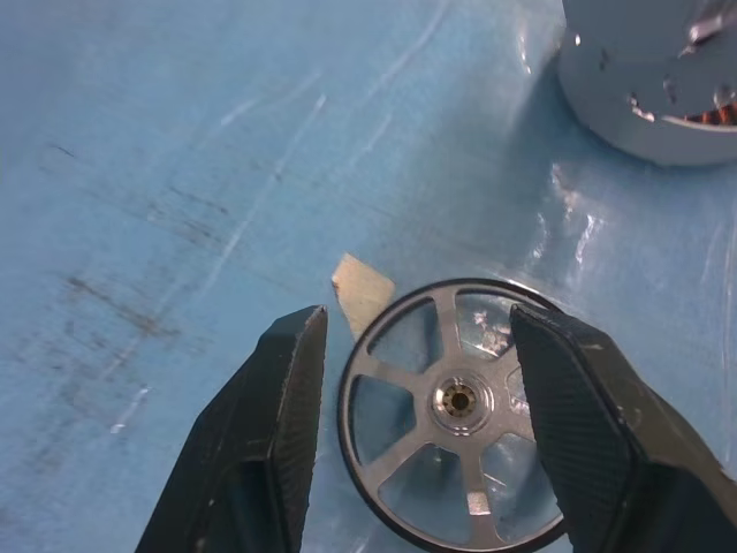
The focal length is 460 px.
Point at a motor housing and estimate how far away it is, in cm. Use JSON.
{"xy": [658, 81], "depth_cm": 14.0}
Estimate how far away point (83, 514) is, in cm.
17.2
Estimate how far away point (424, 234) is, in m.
0.185
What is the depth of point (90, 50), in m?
0.232
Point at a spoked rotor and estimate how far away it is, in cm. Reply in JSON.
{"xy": [457, 403], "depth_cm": 15.9}
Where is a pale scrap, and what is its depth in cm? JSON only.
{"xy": [361, 288], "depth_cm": 18.3}
